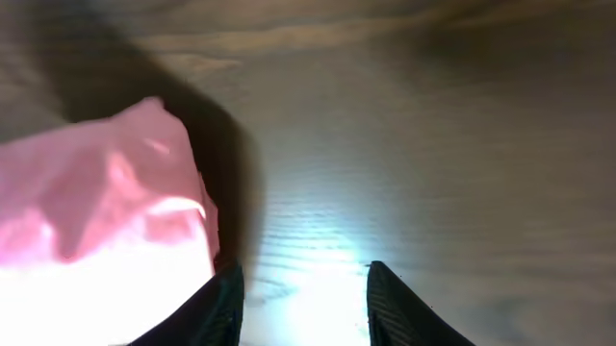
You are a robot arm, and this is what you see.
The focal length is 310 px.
the pink fabric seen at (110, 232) L/R of the jaws: left
